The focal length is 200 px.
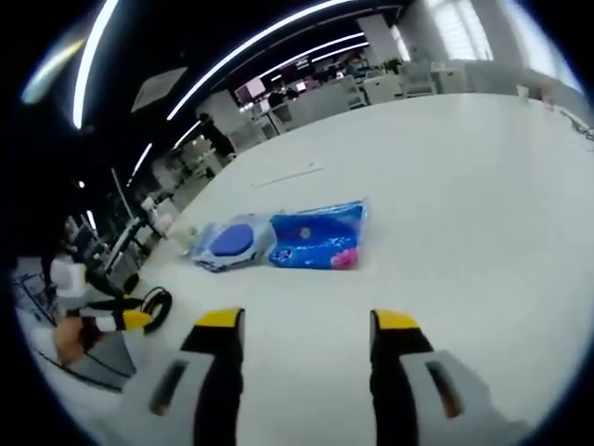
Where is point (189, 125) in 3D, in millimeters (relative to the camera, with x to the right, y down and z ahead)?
(-3226, -2796, 4191)

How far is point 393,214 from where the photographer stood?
239 millimetres

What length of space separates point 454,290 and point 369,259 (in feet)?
0.331

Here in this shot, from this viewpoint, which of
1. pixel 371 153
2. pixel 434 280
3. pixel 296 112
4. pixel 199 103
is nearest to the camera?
pixel 434 280

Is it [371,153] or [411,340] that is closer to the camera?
[411,340]

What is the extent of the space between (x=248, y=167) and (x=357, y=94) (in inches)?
96.13

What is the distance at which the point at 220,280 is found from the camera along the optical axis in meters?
0.299

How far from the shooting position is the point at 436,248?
0.174 m

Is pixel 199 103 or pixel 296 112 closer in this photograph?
pixel 296 112

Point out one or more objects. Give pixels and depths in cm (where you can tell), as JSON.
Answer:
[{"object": "table", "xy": [463, 204], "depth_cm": 19.0}, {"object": "lidded pack", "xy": [232, 243], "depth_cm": 34.1}, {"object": "thin strip", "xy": [289, 177], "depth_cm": 48.2}, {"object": "cable", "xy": [153, 305]}, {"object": "blue packet", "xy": [320, 243], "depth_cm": 25.0}]

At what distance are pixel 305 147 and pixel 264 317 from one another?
55.5cm

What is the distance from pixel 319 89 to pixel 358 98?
1.705 meters

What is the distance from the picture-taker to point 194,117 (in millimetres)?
4139

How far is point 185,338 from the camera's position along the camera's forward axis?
8.95 inches

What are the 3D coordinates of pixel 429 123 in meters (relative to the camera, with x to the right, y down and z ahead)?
(0.338, -0.282, 0.398)

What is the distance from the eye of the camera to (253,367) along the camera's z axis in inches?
6.38

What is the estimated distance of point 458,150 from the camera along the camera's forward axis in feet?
0.870

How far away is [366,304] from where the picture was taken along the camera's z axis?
17.1 cm
